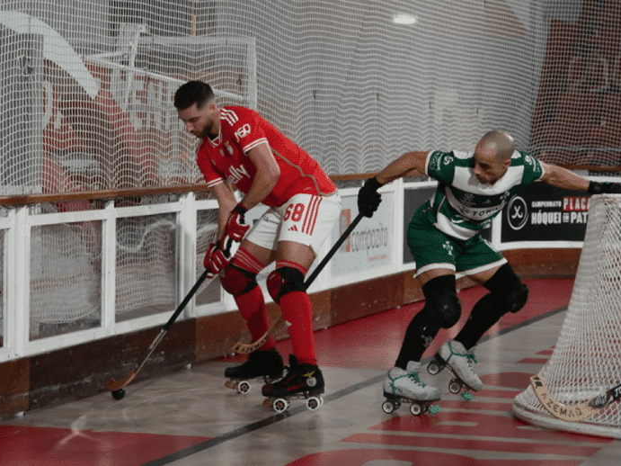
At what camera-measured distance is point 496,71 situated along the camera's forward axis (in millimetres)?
24076

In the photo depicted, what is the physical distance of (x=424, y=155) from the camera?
36.8 feet

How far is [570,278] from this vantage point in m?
24.6

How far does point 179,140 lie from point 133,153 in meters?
0.89

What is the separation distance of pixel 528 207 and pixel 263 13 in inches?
353

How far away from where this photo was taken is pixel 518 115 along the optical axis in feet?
81.8

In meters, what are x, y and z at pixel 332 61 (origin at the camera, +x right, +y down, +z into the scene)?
(0.17, -1.37, 18.41)

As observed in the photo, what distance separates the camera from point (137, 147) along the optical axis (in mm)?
13884

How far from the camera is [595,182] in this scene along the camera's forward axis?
11.5 metres

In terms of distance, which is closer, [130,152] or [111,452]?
[111,452]

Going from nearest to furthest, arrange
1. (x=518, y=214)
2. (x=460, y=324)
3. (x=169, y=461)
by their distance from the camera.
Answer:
(x=169, y=461), (x=460, y=324), (x=518, y=214)

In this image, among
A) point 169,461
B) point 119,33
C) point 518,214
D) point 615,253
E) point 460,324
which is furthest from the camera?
point 518,214

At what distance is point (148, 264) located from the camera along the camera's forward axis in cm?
1382

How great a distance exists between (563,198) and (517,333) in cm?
801

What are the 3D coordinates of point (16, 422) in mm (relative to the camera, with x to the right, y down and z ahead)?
(-1410, 908, 11064)

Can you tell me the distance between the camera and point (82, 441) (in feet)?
33.9

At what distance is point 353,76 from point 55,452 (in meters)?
9.48

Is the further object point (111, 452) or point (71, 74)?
point (71, 74)

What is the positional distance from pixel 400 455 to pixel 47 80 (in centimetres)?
349

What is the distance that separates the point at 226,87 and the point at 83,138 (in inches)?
114

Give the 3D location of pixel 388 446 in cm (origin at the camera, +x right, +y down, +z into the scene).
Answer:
(34, 94, 1011)

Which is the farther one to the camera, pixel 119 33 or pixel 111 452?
pixel 119 33

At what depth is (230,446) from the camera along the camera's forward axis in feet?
33.0
